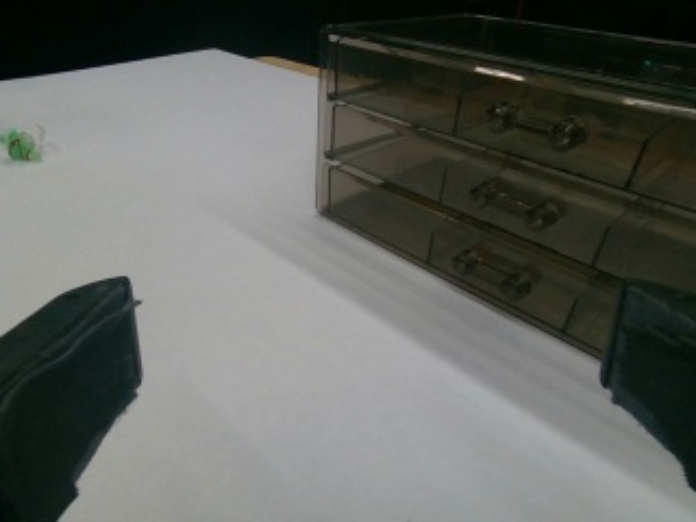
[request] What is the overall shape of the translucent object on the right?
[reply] It has a rectangular, box-like shape.
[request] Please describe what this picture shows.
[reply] The picture shows a translucent, smoky-coloured three-drawer unit on a white surface, with a small green object at the far left and two dark gripper fingers in the foreground.
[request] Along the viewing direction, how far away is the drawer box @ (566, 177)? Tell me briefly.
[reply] The camera is 180mm from the drawer box @ (566, 177).
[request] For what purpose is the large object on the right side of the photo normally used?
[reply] It is normally used for storing and organising small items.
